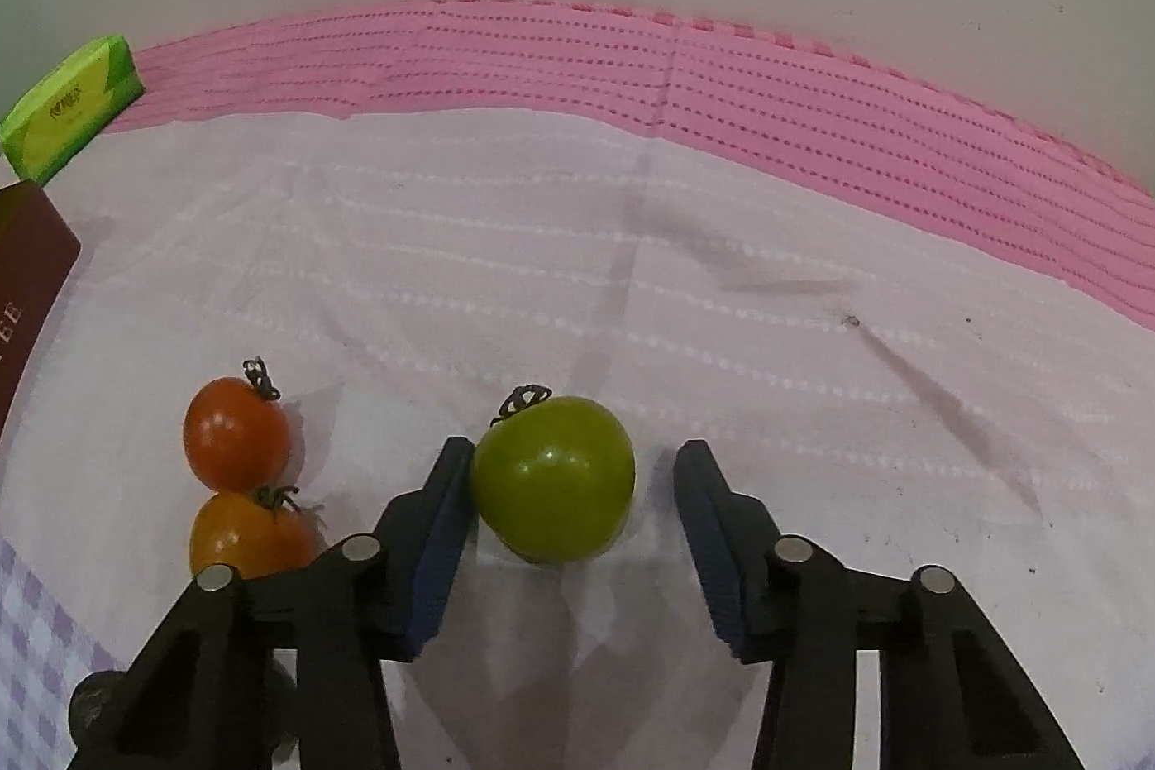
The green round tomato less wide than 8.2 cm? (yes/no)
Yes.
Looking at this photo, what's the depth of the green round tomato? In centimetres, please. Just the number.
9
